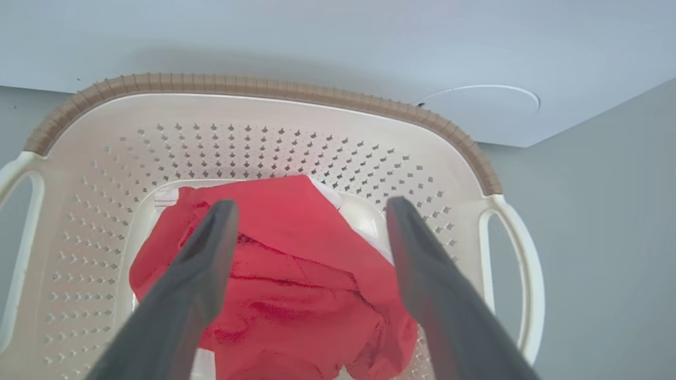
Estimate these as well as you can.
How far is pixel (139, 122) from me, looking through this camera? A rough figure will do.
Pixel (139, 122) appears at a camera distance of 10 inches.
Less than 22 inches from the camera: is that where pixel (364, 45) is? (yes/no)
Yes
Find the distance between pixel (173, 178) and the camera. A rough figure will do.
In camera coordinates, pixel (173, 178) has a depth of 14 inches.
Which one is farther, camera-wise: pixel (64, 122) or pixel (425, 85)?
Of pixel (64, 122) and pixel (425, 85), the camera is farther from pixel (425, 85).
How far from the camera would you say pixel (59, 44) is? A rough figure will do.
Relative to the camera, pixel (59, 44) sits at a depth of 11 inches.
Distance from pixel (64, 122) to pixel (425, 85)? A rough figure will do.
Straight-line distance, pixel (425, 85) to pixel (64, 122): 10 inches.
